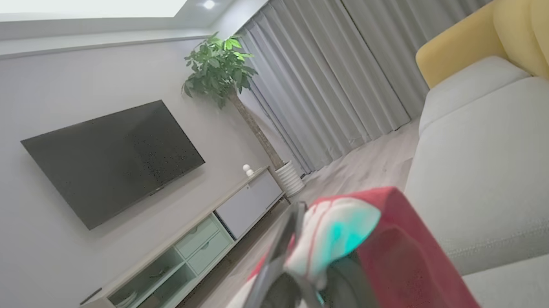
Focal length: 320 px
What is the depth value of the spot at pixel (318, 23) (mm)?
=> ~3732mm
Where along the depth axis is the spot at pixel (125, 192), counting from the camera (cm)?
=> ~252.5cm
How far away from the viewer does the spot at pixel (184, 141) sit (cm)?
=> ~313.3cm
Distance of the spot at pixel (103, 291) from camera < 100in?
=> Yep
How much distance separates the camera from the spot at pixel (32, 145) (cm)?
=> ~225.1cm
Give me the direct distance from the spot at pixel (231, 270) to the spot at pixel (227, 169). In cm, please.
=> ~118.1cm
